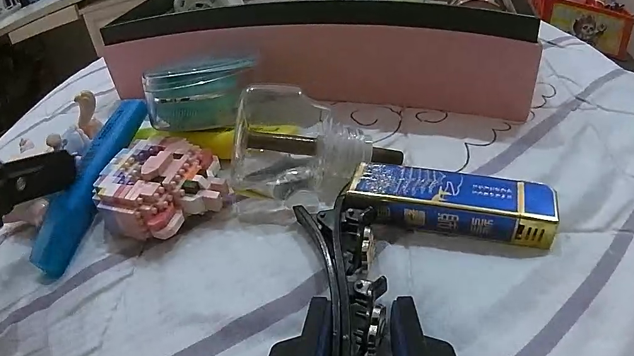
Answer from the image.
> To tow the blue tube located at (70, 209) toward the nearer side edge of the picture, do you pull it left?
yes
> Panning which way, left or right, would bring the blue tube located at (70, 209) through the centre of the view before it exits?
left
